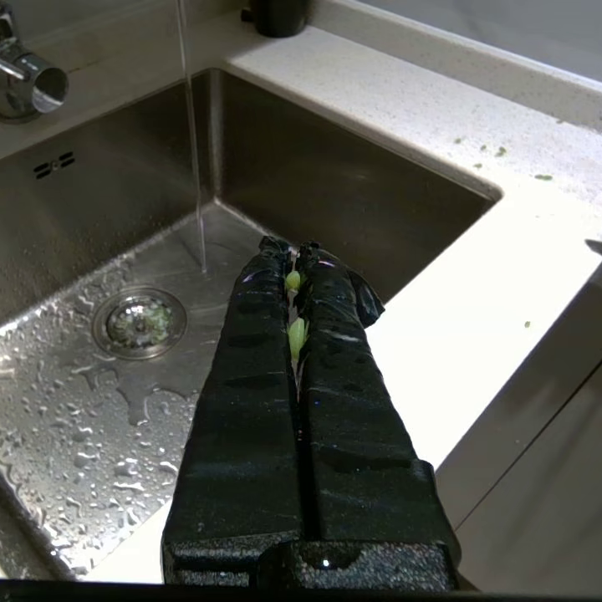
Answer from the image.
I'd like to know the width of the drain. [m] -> About 0.113 m.
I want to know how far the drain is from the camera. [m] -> About 0.666 m.
